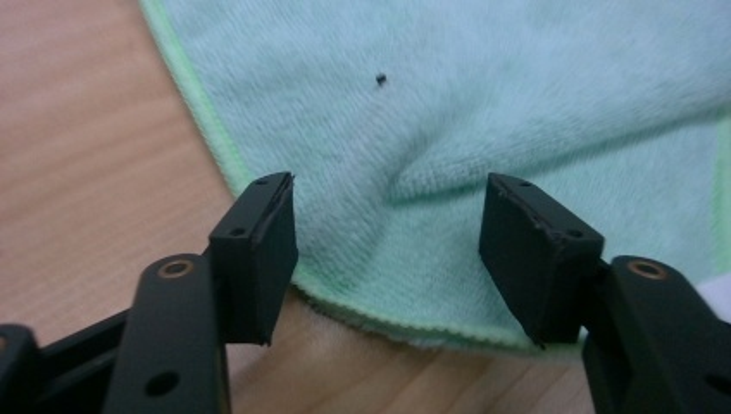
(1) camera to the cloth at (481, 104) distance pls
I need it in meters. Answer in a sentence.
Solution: From where the picture was taken, the cloth at (481, 104) is about 0.116 m away.
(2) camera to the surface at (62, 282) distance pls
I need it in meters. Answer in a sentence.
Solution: From where the picture was taken, the surface at (62, 282) is about 0.105 m away.
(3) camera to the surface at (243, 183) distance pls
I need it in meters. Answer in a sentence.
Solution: From where the picture was taken, the surface at (243, 183) is about 0.104 m away.
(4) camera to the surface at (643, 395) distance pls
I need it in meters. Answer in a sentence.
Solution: From where the picture was taken, the surface at (643, 395) is about 0.052 m away.
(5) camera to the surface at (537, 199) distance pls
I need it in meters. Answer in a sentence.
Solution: From where the picture was taken, the surface at (537, 199) is about 0.082 m away.
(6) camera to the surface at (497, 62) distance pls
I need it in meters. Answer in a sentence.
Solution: From where the picture was taken, the surface at (497, 62) is about 0.125 m away.
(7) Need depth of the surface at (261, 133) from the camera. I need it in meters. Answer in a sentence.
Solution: Relative to the camera, the surface at (261, 133) sits at a depth of 0.110 m.
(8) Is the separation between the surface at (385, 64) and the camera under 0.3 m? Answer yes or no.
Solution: Yes.
